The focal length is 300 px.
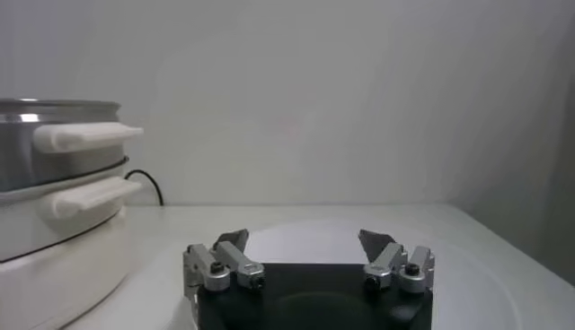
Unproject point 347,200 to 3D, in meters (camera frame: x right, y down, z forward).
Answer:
(0.122, 0.074, 0.636)

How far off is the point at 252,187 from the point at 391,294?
1.721 feet

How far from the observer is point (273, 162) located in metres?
0.630

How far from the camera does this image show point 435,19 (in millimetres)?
551

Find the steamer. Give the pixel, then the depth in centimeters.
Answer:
(36,179), 25.4 centimeters

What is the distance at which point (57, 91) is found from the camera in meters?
0.643

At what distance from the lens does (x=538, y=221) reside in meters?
0.616

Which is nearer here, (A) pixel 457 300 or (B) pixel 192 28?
(A) pixel 457 300

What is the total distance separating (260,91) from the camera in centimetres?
60.4

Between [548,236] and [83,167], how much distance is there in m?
0.838

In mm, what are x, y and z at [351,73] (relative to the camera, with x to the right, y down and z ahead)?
(121, -183, 582)

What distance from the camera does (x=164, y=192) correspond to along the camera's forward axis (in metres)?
0.663

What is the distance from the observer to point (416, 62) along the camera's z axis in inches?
22.39

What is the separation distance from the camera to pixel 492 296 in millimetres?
288

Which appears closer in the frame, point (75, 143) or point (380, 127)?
point (75, 143)

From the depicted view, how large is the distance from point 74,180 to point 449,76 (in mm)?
622

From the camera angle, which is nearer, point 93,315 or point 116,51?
point 93,315

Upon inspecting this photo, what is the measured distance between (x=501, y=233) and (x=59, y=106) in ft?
2.573
